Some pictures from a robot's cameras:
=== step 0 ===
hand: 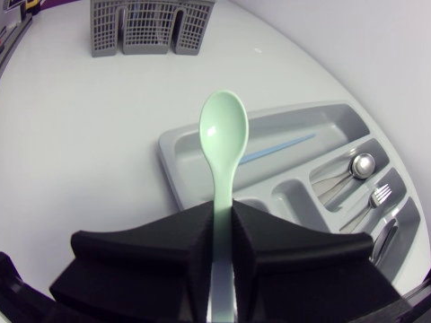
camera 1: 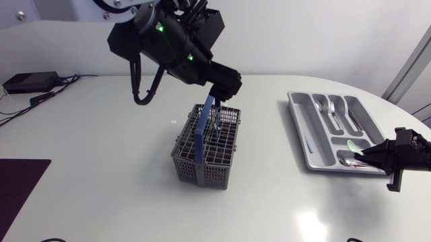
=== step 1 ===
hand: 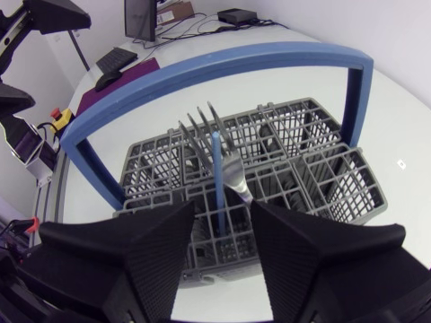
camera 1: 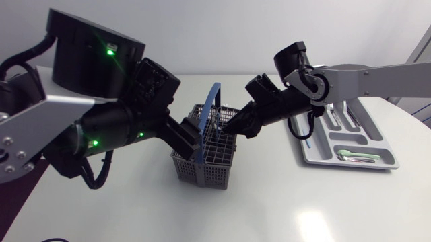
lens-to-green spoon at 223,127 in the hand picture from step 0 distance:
4.1 inches
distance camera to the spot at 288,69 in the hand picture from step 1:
18.7 inches
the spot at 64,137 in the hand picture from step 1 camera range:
3.9 inches
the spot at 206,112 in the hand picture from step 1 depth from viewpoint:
16.6 inches
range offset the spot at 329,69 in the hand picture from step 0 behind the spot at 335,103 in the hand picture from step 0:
10.3 inches
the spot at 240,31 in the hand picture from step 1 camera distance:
29.5 inches
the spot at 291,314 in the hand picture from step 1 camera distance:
2.5 inches
